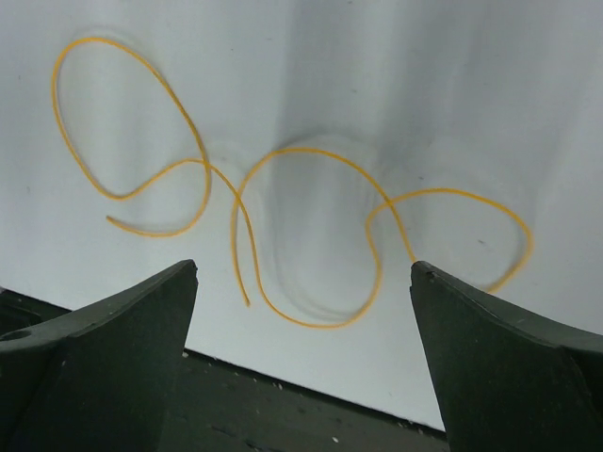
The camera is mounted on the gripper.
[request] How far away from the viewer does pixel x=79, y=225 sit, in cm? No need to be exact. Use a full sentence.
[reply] From the viewpoint of this photo, pixel x=79, y=225 is 27 cm away.
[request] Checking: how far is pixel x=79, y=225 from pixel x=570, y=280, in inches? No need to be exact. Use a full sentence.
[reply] As the crow flies, pixel x=79, y=225 to pixel x=570, y=280 is 13 in.
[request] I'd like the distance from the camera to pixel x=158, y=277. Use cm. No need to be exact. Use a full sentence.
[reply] The camera is separated from pixel x=158, y=277 by 12 cm.
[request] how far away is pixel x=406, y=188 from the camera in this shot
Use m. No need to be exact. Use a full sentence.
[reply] Measured from the camera, pixel x=406, y=188 is 0.20 m away.
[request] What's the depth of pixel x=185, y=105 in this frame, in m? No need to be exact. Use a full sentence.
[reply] The z-distance from the camera to pixel x=185, y=105 is 0.22 m.
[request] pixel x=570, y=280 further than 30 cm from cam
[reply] No
